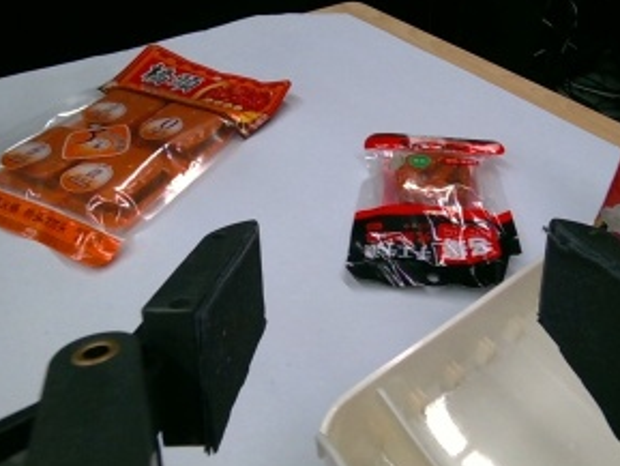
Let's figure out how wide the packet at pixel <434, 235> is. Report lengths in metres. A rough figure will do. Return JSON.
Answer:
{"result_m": 0.11}
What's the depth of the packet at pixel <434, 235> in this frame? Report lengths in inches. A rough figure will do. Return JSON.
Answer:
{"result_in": 13}
